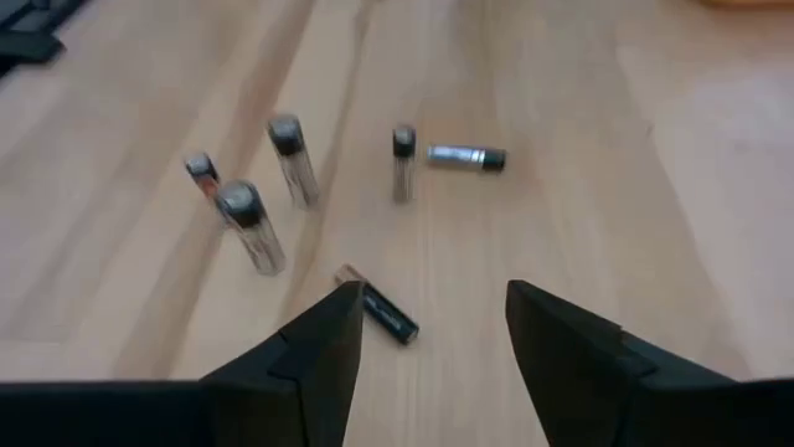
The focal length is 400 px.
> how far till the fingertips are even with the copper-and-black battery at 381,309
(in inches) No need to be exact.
Roughly 2 in.
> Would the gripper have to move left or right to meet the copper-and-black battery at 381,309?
Left.
